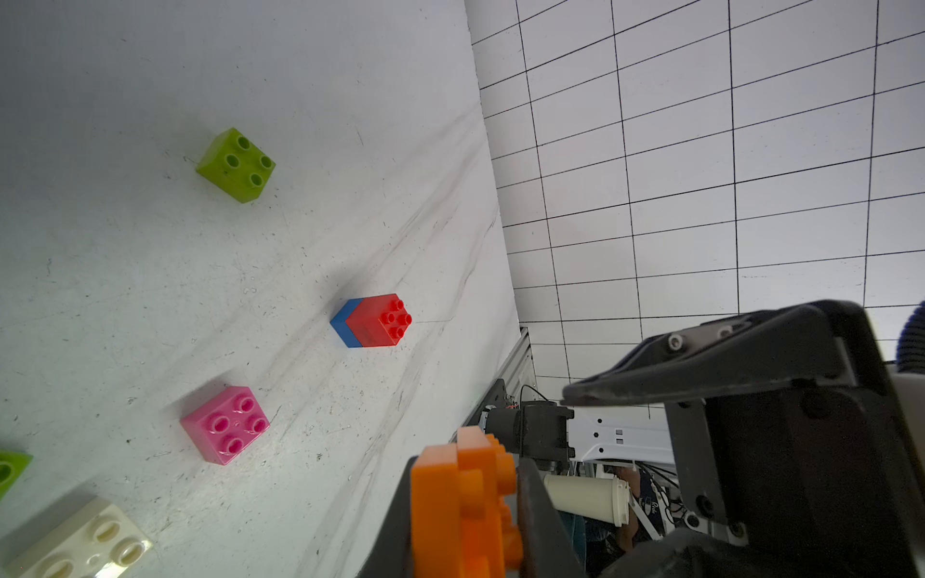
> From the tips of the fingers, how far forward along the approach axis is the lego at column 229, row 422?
8.0 centimeters
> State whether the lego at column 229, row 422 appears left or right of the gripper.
Left
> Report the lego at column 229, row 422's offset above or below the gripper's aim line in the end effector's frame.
Down: 6.8 centimeters
